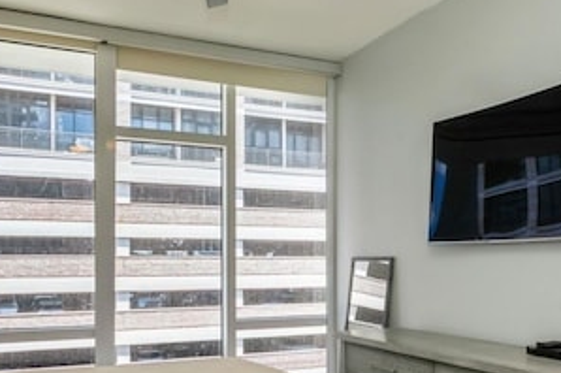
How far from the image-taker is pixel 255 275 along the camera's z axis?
4.35 m

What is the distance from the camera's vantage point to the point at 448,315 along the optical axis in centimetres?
337

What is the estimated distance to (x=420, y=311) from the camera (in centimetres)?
361

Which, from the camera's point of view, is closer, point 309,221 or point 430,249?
point 430,249

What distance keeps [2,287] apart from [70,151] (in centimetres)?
96

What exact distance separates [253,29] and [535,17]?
1781 millimetres

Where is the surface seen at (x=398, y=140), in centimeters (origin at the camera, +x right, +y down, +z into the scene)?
(78, -29, 400)

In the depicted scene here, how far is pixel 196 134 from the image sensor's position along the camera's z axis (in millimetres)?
4304

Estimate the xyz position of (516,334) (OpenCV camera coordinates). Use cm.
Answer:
(118, 74, 290)

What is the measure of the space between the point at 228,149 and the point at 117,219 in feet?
3.15

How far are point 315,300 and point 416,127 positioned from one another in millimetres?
1557

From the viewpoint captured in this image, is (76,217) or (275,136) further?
(275,136)

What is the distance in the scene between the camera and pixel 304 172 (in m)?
4.65

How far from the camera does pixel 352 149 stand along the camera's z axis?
4.50 meters

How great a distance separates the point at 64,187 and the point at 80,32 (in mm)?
984

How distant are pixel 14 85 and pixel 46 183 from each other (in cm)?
64

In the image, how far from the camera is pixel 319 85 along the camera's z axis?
15.5 feet

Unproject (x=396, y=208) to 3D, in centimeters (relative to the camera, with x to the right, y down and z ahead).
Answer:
(77, 16, 396)

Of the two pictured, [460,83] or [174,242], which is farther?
[174,242]

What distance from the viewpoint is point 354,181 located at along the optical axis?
4.44 metres

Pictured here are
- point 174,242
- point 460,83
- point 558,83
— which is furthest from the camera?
point 174,242

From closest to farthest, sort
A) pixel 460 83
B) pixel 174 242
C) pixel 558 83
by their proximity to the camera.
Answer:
pixel 558 83 < pixel 460 83 < pixel 174 242

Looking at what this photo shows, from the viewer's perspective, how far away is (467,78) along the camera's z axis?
135 inches
